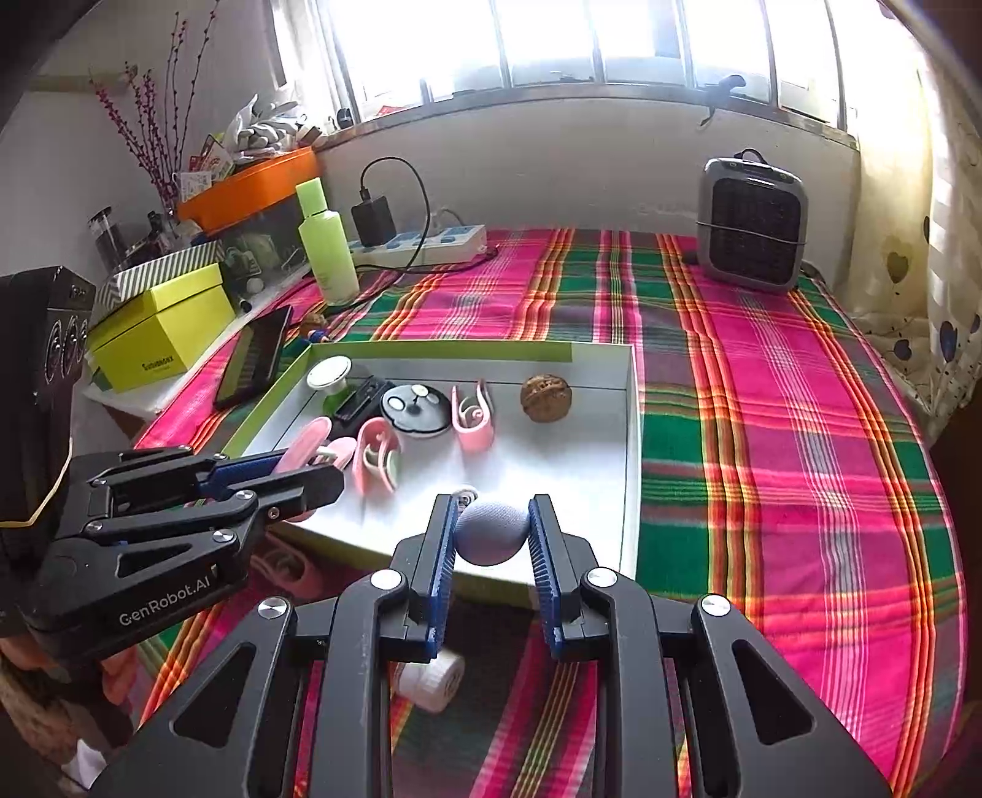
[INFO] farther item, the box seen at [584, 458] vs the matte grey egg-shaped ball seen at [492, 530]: The box
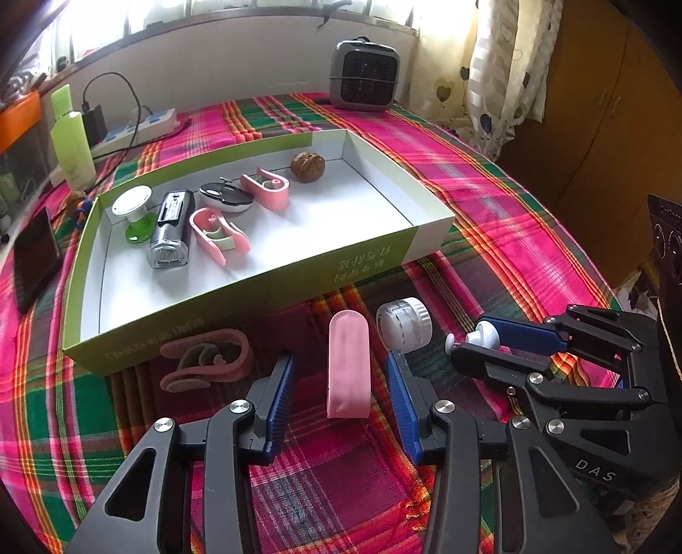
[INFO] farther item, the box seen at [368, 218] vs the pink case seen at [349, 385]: The box
